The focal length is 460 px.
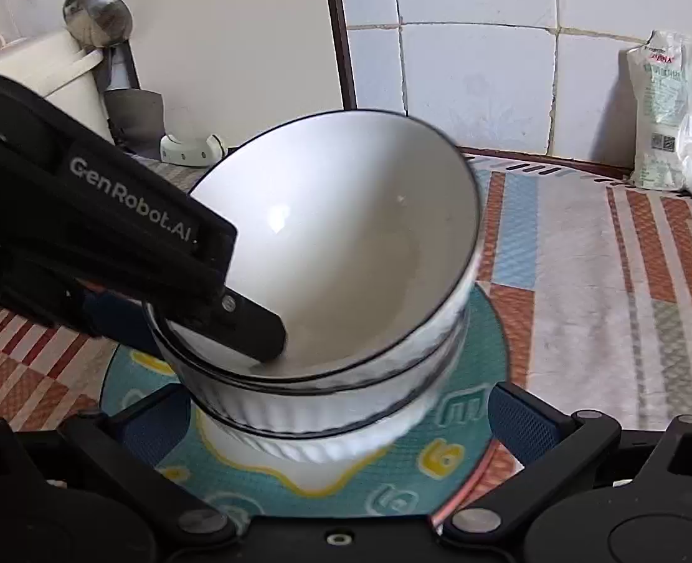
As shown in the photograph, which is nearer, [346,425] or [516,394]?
[516,394]

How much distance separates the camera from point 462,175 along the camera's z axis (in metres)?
0.15

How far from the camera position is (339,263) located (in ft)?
0.58

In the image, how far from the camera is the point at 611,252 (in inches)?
11.91

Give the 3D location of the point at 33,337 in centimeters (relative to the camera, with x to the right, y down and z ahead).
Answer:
(-25.7, 4.6, 31.8)

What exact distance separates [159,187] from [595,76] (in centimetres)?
41.8

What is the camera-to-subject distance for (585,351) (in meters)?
0.24

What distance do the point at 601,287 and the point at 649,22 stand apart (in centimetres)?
25.7

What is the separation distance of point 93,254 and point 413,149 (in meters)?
0.11

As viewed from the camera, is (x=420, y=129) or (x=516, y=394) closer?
(x=516, y=394)

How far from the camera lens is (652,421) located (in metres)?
0.20

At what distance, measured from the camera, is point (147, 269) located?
0.331 ft

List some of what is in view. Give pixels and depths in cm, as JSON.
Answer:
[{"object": "plate", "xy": [408, 481], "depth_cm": 17.5}]

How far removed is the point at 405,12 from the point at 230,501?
1.373 ft

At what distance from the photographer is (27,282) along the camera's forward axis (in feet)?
0.48

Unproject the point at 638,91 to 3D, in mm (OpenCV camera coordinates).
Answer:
(265, -171, 333)

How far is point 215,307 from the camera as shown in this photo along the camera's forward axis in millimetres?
131

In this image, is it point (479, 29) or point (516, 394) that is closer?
point (516, 394)
